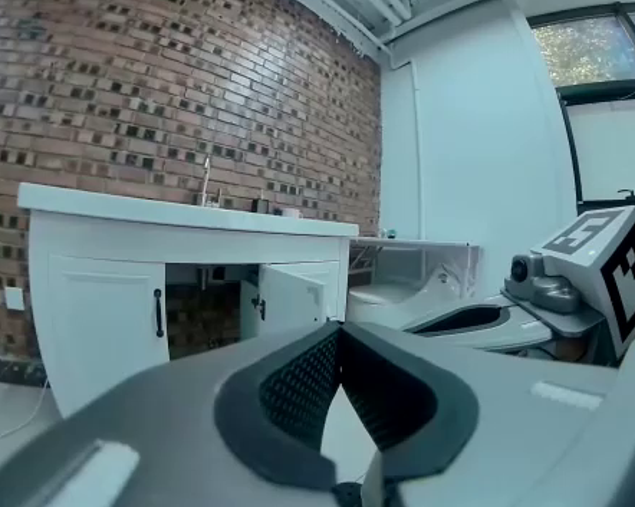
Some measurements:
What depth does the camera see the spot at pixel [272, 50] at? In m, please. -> 0.984 meters
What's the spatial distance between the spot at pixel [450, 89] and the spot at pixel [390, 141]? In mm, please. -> 670 millimeters
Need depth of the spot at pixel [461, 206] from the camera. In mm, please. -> 1241 millimeters
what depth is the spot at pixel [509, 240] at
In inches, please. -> 40.2 inches
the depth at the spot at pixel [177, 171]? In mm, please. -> 840 millimeters
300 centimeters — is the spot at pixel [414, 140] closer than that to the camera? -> Yes
